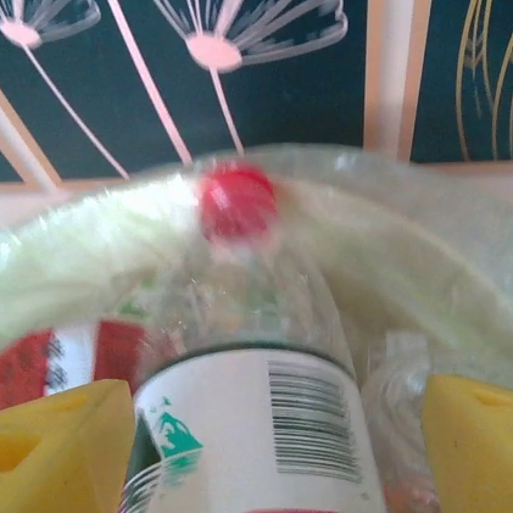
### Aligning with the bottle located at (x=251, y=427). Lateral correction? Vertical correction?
Left 0.006 meters, down 0.026 meters.

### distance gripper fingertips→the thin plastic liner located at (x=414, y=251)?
0.109 meters.

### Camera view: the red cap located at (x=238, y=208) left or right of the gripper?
Left.

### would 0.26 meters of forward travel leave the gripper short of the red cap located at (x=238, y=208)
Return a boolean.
False

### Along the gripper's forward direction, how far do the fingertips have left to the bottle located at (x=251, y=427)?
0.017 meters.

